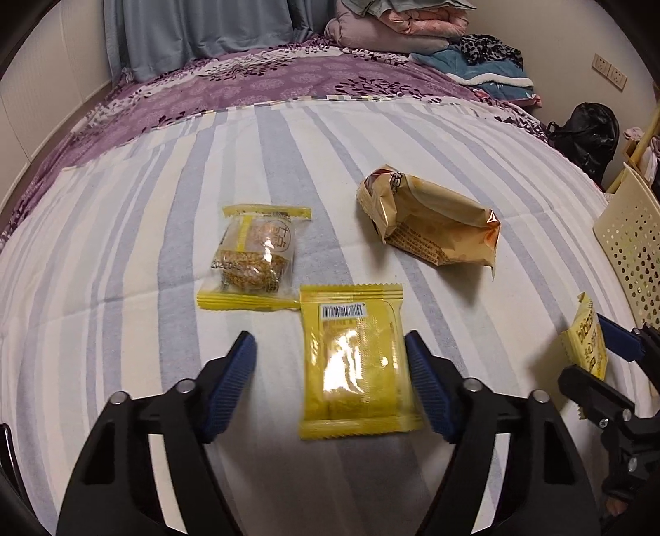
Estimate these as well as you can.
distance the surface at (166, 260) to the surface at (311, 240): 0.099 m.
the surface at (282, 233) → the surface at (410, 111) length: 0.322 m.
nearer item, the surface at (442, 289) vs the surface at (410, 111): The surface at (442, 289).
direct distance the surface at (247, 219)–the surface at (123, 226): 0.142 m.
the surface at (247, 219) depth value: 0.132 m.
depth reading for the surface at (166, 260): 0.145 m.
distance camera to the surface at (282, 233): 0.133 m.
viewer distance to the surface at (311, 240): 0.155 m.
